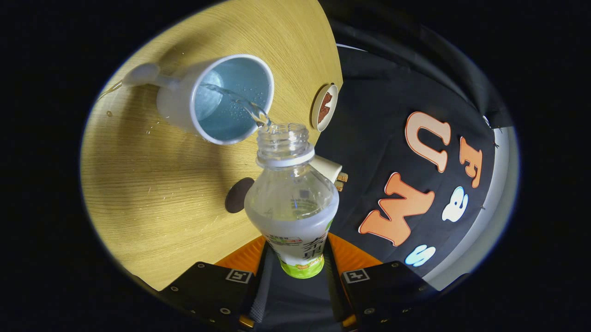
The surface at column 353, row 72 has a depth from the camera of 65 centimetres.
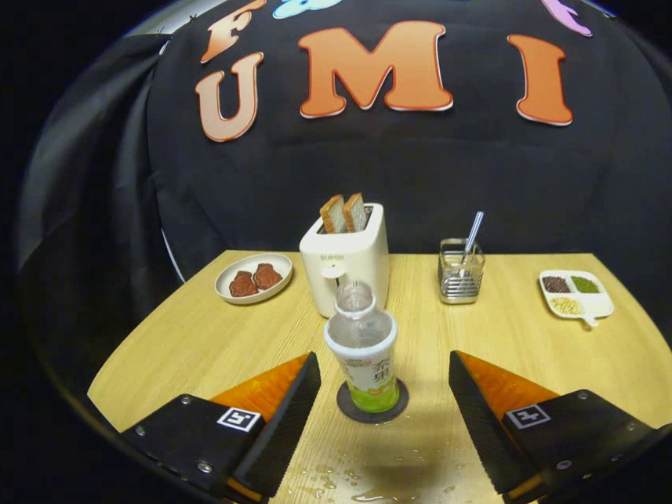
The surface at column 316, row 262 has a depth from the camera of 38 centimetres.
